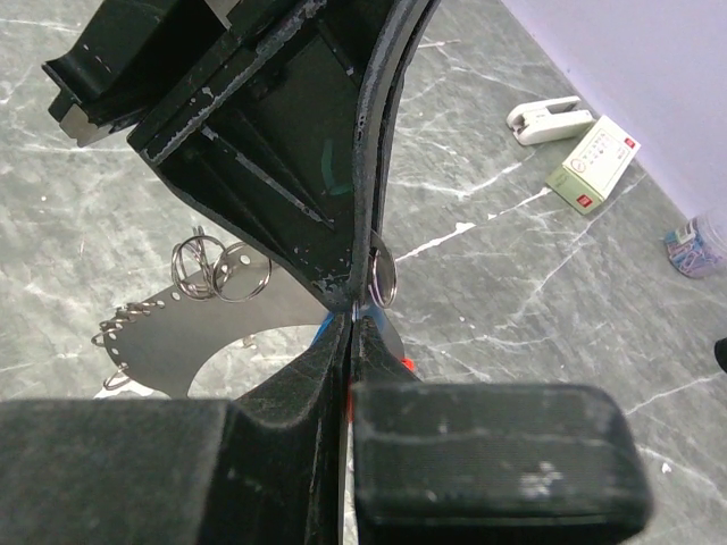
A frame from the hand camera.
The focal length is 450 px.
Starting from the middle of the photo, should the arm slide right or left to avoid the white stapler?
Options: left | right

left

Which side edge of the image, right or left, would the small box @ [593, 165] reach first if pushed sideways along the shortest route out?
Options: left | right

right

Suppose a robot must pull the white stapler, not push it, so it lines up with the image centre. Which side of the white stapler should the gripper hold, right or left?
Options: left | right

left

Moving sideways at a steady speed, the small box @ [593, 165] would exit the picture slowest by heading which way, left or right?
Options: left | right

left

